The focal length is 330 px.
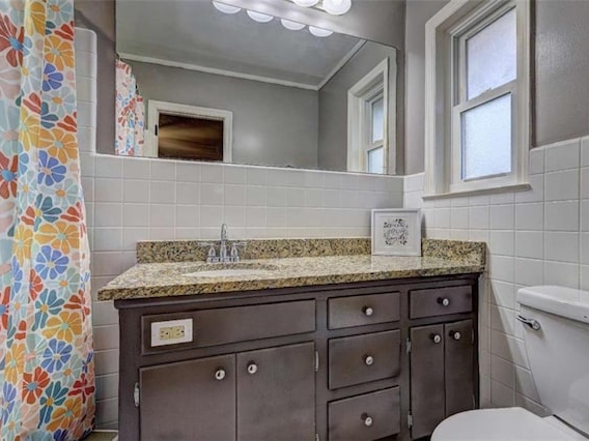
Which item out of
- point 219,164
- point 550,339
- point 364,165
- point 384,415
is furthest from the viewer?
point 364,165

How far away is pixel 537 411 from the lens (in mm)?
1176

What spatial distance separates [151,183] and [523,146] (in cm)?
154

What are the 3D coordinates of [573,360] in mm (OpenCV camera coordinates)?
(800, 402, 898)

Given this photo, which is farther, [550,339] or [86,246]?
[86,246]

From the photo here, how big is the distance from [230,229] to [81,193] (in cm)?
60

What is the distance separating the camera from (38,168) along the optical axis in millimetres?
1187

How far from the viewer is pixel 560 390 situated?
94 centimetres

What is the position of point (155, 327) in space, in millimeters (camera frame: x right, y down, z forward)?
(-397, 307, 952)

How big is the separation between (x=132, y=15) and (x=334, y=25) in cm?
100

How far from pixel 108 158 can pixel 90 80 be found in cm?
33

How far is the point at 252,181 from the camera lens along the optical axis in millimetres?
1616

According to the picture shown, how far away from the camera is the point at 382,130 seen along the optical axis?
189 centimetres

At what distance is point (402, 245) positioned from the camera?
170 cm

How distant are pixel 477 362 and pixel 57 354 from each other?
1.66 meters

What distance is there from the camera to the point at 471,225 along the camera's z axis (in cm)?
145

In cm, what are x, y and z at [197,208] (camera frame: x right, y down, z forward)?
(-44, -5, 152)

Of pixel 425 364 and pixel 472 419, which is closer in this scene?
pixel 472 419

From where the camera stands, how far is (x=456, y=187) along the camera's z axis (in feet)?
5.40

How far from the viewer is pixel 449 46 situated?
1699mm

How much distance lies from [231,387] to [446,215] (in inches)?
48.5

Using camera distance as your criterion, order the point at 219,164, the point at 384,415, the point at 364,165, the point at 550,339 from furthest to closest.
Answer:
the point at 364,165, the point at 219,164, the point at 384,415, the point at 550,339

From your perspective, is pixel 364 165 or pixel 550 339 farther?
pixel 364 165
